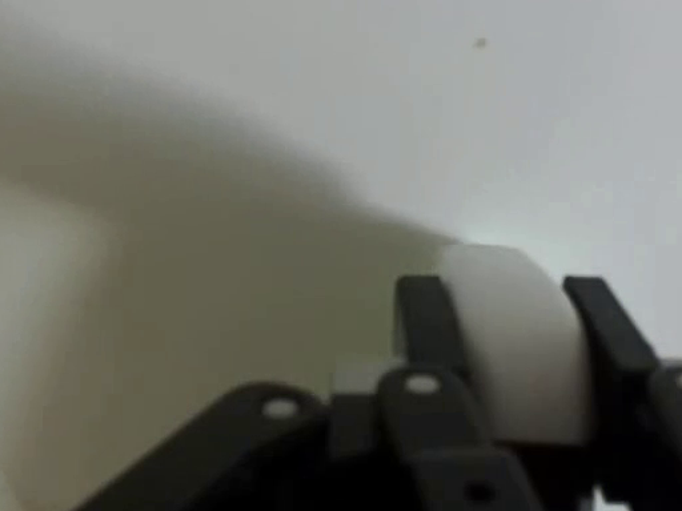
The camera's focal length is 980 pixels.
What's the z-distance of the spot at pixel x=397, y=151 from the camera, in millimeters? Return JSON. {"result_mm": 197}
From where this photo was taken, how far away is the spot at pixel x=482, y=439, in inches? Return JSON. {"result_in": 4.5}
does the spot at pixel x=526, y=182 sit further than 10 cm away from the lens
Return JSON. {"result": true}
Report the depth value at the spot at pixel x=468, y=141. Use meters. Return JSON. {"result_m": 0.195}
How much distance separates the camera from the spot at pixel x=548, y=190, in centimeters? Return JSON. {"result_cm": 19.6}
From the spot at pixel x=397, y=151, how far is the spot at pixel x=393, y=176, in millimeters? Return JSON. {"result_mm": 5}
